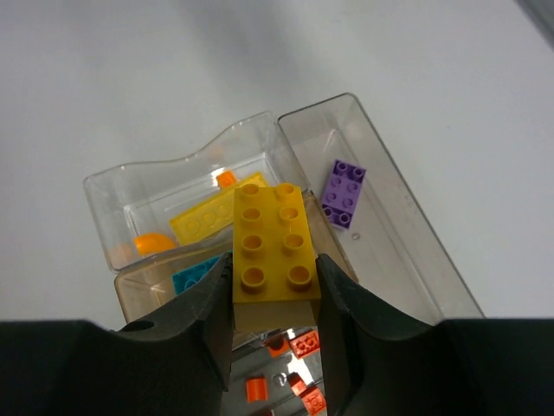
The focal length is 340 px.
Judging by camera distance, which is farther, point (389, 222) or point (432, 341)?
point (389, 222)

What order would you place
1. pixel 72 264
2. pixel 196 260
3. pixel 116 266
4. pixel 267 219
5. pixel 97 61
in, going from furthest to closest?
pixel 97 61 > pixel 72 264 > pixel 196 260 > pixel 116 266 > pixel 267 219

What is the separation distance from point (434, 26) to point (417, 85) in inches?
3.66

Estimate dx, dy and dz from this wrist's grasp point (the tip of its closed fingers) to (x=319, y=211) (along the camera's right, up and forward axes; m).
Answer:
(0.032, 0.023, 0.116)

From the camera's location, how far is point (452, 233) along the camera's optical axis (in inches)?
13.07

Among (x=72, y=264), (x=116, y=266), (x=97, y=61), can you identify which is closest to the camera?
(x=116, y=266)

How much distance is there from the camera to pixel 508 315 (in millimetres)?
312

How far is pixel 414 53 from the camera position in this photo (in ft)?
1.297

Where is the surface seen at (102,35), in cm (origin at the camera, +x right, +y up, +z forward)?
(-19.9, 19.5, 37.5)

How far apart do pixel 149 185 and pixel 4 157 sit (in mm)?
143

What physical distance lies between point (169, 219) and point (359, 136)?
21.0 centimetres

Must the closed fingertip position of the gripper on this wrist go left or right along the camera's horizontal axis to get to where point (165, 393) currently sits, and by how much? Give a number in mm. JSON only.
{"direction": "left", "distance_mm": 18}

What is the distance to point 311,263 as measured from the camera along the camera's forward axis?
0.130m

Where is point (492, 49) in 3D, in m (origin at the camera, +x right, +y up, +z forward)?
(0.254, 0.193, 0.405)

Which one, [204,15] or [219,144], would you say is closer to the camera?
[219,144]

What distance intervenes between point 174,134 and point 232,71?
9.7 centimetres

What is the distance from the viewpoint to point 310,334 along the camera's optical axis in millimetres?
283

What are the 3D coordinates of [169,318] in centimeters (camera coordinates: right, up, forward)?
(-2.7, -2.6, 8.0)

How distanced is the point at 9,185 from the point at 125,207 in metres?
0.112

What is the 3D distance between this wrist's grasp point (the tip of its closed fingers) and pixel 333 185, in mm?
180

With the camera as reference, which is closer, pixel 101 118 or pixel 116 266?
pixel 116 266

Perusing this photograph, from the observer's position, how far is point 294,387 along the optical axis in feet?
0.871

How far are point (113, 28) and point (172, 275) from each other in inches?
11.50

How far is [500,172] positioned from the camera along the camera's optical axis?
0.356 metres

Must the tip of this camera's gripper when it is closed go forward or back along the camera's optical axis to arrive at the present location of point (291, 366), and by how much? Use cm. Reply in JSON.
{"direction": "forward", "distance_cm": 13.7}

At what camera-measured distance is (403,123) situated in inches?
14.41

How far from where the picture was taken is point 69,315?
0.287m
